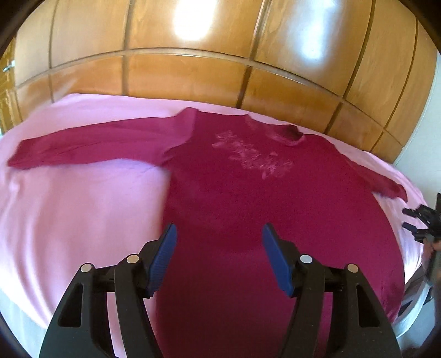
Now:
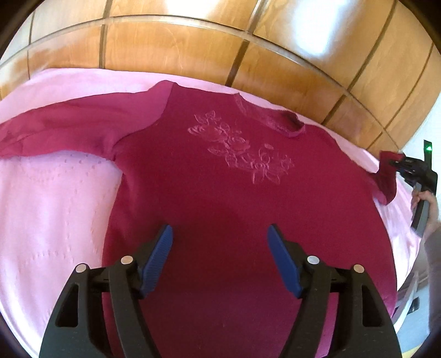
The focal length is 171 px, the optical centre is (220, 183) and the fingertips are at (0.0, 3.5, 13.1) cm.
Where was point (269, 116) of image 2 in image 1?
[274, 131]
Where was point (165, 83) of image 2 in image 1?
[189, 110]
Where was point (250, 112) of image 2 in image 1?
[259, 129]
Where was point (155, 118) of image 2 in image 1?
[186, 137]
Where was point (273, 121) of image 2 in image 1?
[277, 135]
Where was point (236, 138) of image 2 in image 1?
[249, 149]
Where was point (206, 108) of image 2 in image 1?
[223, 128]
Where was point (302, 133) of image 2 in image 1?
[302, 142]
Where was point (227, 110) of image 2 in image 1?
[240, 128]
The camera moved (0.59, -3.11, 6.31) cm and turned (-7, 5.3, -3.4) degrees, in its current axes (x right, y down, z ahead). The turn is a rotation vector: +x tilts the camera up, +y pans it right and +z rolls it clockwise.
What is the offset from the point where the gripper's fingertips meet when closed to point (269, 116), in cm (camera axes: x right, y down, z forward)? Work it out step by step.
Match in image 1: (274, 131)
Lens distortion: small
Without the rotation = (274, 131) rotated by (7, -5.3, 3.4) degrees = (263, 112)
Parallax in x = 263 − 269 = -6 px, too small to triangulate
Estimated depth ≈ 28.8 cm
Right of the camera ≈ 9.0 cm
Down from the camera ≈ -12.5 cm
Offset = (right, down, depth) − fingertips = (9.0, -12.5, 28.8) − (0.0, 3.5, 13.1) = (9.0, -16.0, 15.7) cm
Would closing now pinch that exact spot? no
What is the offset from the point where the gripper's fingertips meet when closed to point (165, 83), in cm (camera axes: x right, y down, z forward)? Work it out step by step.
Match in image 1: (189, 110)
Lens distortion: too large to triangulate
Estimated depth ≈ 22.4 cm
Right of the camera ≈ -8.6 cm
Down from the camera ≈ -15.8 cm
Offset = (right, down, depth) − fingertips = (-8.6, -15.8, 22.4) − (0.0, 3.5, 13.1) = (-8.6, -19.3, 9.3) cm
Would closing now pinch that exact spot? no
